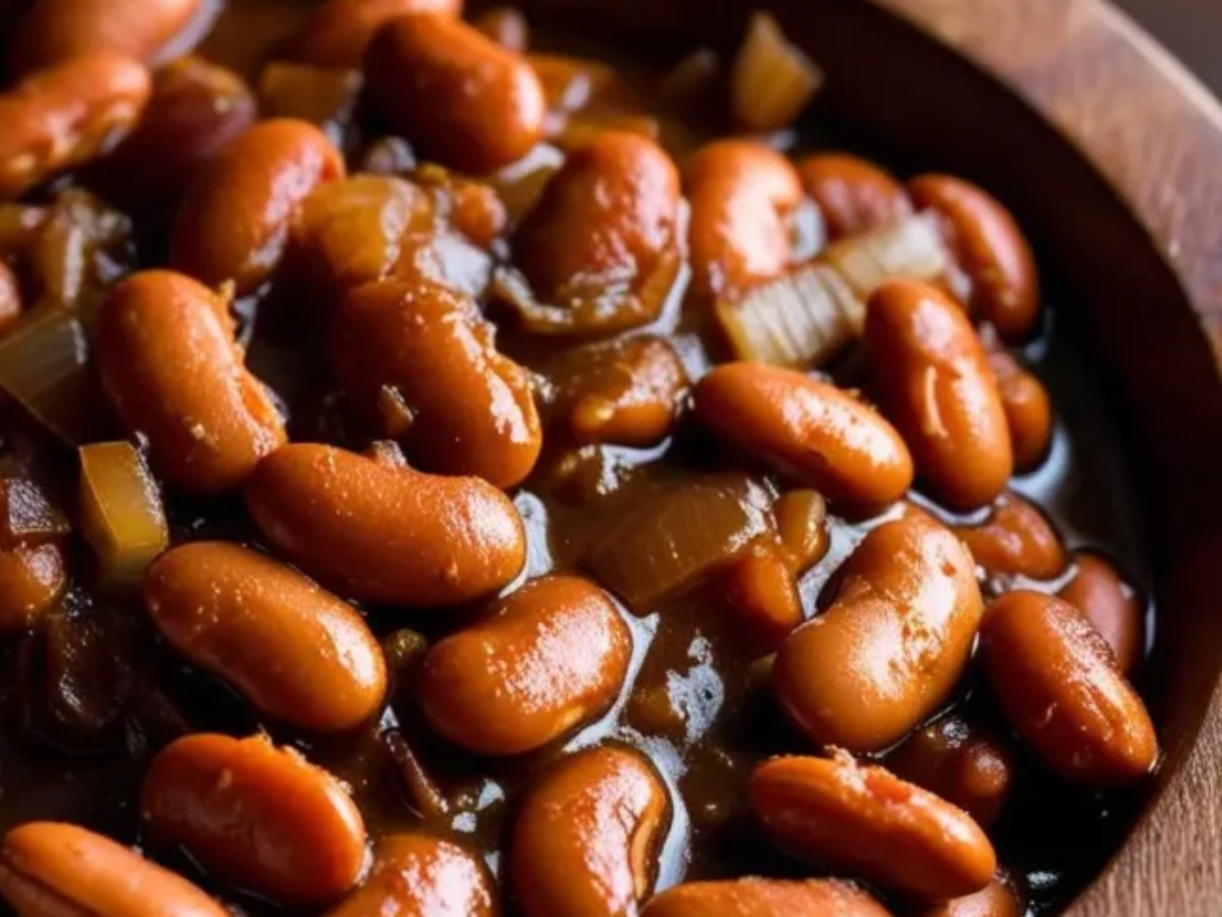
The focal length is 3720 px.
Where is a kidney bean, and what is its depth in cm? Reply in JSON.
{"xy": [387, 527], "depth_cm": 21.9}
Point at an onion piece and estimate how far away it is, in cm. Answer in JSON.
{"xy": [119, 510], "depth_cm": 22.3}
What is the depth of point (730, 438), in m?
0.230
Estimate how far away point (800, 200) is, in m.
0.252
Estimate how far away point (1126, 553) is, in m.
0.243
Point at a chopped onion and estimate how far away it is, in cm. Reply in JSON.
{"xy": [679, 538], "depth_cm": 22.8}
